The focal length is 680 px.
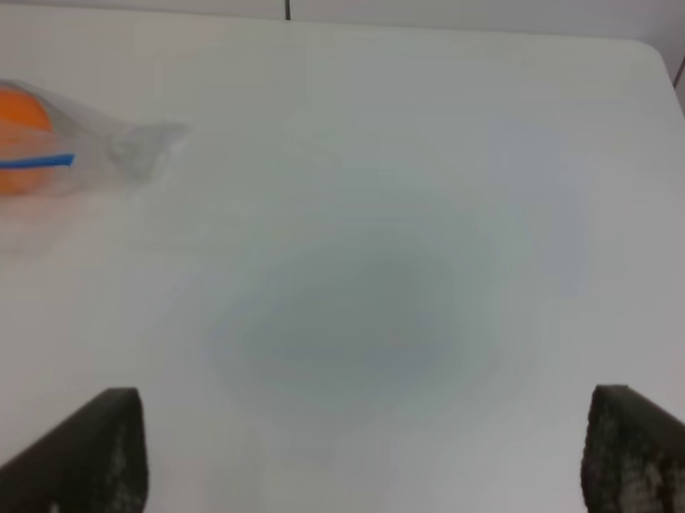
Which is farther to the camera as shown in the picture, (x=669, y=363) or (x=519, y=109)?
(x=519, y=109)

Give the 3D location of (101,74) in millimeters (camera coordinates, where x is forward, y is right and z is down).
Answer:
(630, -221, -167)

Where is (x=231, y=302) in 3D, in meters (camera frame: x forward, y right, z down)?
(0.458, -0.075, 0.031)

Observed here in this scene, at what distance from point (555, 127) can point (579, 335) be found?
0.725ft

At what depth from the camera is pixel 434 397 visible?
411mm

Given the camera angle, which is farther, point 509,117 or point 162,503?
point 509,117

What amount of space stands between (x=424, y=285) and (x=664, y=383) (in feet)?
0.524

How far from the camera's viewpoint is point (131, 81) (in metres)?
0.624

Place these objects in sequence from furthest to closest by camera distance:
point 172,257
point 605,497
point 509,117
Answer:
1. point 509,117
2. point 172,257
3. point 605,497

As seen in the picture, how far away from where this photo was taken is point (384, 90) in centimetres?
62.2

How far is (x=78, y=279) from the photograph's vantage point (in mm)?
470

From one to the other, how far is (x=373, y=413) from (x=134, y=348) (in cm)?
15.7

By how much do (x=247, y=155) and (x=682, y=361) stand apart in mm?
352

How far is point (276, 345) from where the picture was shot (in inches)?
17.11

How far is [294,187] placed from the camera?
53.5 centimetres

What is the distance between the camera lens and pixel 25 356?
0.427 metres

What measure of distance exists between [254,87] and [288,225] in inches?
7.08

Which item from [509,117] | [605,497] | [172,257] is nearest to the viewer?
[605,497]

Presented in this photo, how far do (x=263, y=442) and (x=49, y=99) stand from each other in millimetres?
387

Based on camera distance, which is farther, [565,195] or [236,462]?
[565,195]

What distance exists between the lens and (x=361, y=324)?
1.465 feet

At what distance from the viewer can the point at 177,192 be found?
528 mm

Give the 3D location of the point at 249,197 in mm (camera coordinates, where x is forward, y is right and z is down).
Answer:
(526, -72, -46)
